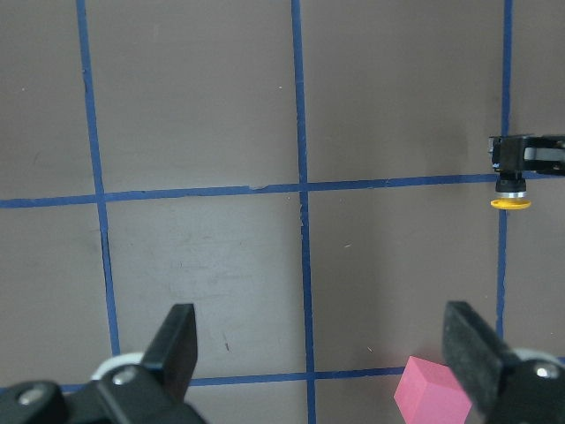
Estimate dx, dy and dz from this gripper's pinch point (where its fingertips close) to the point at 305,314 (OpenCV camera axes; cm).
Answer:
(0.8, 8.8, 34.4)

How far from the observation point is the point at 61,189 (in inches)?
18.74

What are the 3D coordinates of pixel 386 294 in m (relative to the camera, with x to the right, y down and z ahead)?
(0.117, 0.102, 0.502)

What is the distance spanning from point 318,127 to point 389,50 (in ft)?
0.38

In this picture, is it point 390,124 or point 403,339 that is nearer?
point 390,124

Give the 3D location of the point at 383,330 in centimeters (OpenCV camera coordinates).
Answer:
(11.5, 14.8, 50.8)

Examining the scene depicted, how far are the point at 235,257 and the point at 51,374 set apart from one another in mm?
271

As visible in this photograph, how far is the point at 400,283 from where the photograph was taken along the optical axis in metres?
0.50

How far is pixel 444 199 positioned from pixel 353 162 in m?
0.12

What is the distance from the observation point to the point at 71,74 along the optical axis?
45.9 centimetres

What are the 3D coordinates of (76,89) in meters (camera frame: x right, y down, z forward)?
(-0.239, -0.136, 0.462)

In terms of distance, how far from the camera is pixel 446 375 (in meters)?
0.48

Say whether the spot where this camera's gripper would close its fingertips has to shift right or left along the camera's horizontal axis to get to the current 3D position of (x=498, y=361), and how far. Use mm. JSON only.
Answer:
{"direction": "right", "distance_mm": 43}

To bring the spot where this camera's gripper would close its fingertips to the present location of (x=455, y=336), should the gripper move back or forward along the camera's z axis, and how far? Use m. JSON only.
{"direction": "back", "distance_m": 0.026}

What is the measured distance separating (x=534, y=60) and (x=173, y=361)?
1.700 feet

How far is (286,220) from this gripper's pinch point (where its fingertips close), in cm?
33.0

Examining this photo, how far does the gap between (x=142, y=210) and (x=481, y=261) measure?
0.41 m

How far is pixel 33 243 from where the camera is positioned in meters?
0.48

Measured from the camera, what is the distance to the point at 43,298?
493 millimetres

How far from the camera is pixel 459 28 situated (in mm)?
464

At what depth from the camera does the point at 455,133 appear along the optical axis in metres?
0.48

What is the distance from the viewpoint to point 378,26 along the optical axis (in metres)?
0.46

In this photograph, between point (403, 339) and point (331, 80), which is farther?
point (403, 339)

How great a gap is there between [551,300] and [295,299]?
31.7 centimetres

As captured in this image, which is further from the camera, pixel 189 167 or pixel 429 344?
pixel 429 344
